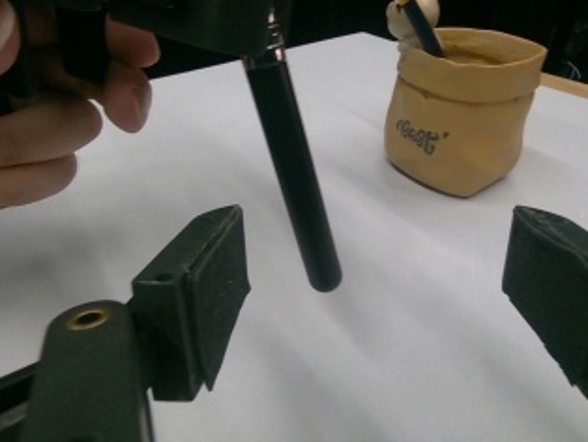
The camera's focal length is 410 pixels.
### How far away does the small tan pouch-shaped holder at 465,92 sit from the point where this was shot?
Roughly 202 mm from the viewpoint.

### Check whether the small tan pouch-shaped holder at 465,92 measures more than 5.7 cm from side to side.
Yes

